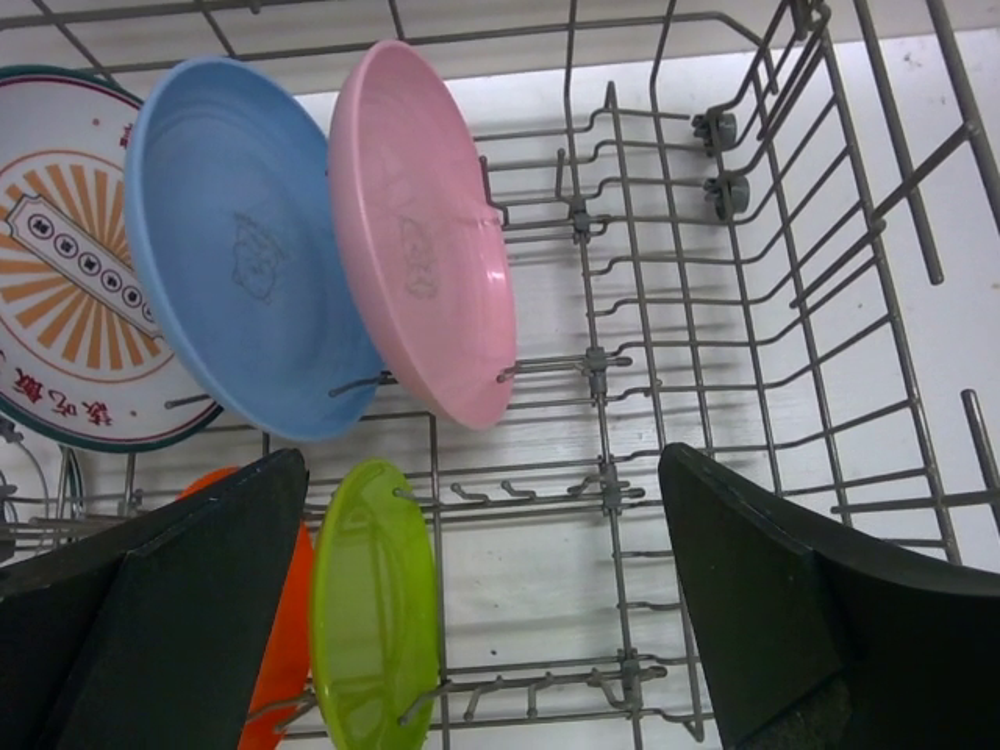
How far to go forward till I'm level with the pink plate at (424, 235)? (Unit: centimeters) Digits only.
19.5
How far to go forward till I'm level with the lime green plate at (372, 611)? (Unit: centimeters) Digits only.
1.7
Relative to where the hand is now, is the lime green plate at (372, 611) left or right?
left
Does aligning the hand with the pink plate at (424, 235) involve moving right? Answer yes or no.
no
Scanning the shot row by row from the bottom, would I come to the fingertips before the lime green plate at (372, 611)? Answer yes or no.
no
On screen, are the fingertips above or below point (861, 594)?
above
